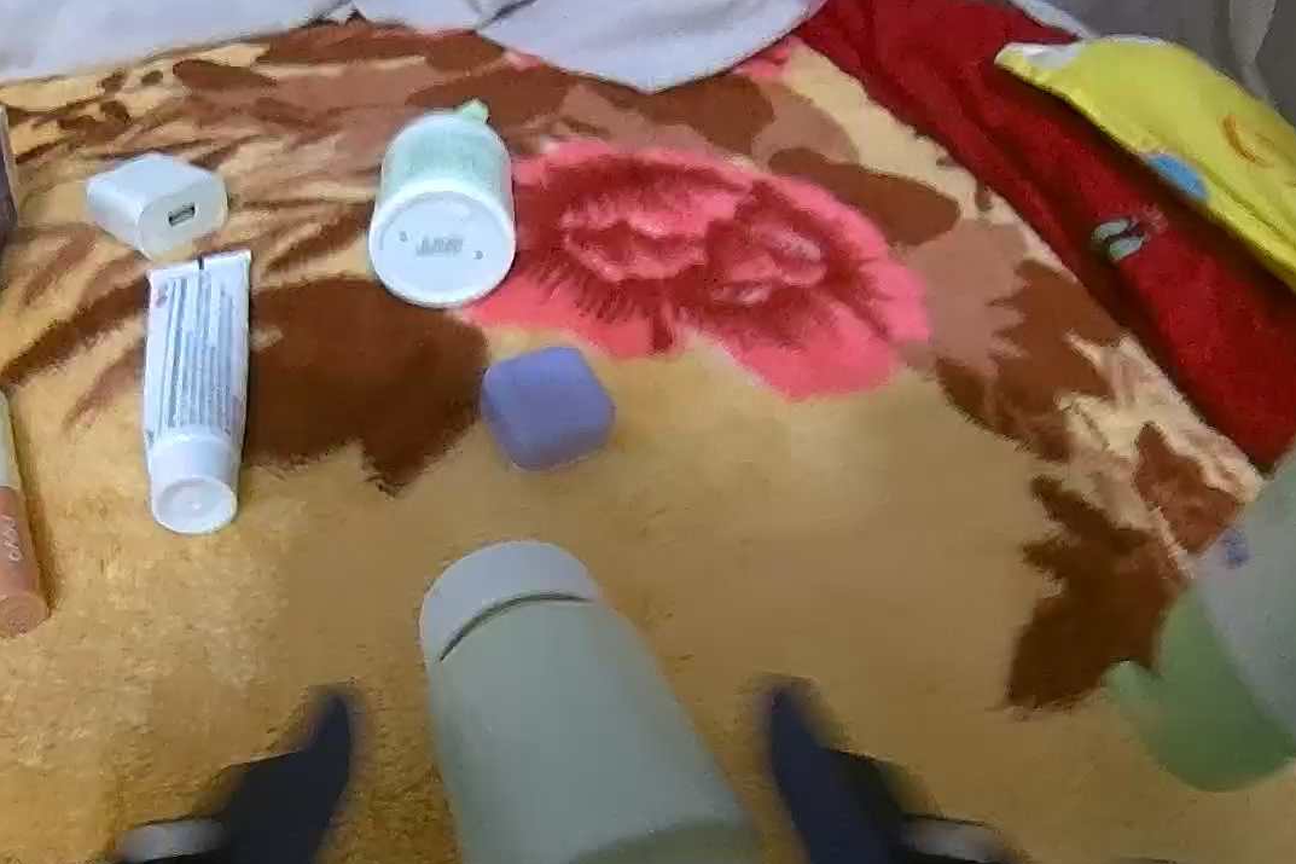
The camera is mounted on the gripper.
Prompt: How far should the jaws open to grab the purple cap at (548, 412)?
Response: Best guess: 0.033 m.

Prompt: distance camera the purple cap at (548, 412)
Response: 0.198 m.

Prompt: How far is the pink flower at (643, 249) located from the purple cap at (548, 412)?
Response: approx 0.110 m

